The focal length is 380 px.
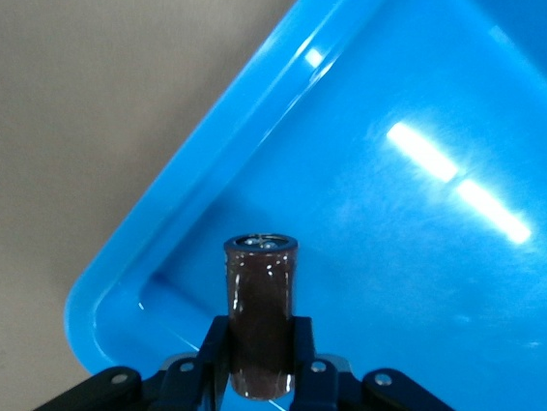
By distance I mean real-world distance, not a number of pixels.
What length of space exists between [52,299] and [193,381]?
130mm

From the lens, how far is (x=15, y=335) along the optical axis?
0.680 feet

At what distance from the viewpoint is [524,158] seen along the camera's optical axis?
0.171m

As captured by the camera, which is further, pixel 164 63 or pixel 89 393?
pixel 164 63

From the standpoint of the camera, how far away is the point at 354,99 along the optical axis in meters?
0.166

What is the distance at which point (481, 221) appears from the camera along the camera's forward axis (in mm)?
179

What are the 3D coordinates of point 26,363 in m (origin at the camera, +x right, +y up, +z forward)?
(-0.138, -0.088, 0.212)

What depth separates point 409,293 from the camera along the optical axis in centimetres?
19.0

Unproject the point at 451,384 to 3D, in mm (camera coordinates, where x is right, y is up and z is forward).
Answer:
(100, -100, 203)

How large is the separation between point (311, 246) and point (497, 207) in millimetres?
92

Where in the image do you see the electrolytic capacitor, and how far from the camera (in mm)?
(260, 308), 134 mm

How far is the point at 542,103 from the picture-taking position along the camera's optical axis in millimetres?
165

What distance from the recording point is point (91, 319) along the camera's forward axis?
0.169 m

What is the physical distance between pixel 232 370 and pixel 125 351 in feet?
0.223

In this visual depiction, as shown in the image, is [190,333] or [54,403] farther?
[190,333]

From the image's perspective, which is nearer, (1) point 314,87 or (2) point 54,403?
(2) point 54,403

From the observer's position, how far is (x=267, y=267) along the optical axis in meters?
0.131

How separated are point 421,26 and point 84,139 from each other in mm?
161
